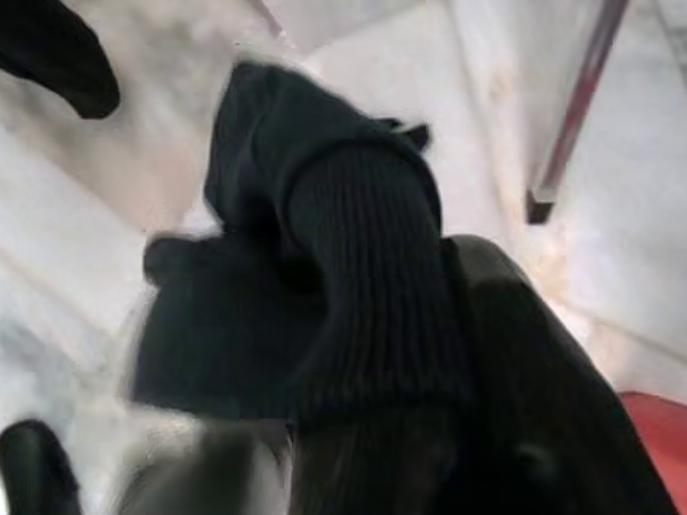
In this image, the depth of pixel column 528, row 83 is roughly 27.0 inches.
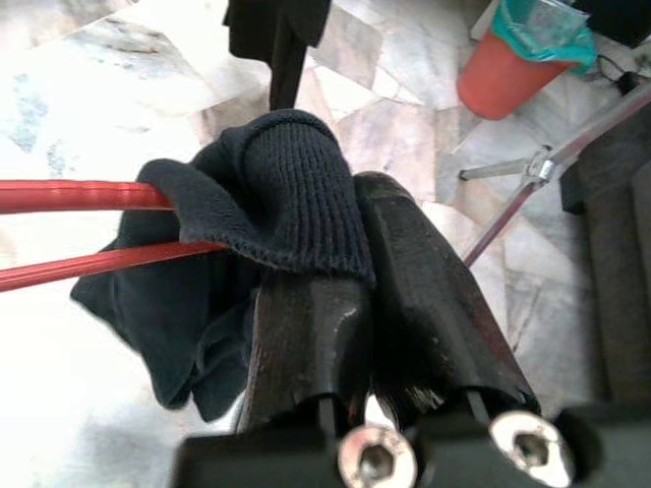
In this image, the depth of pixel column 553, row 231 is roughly 44.4 inches.
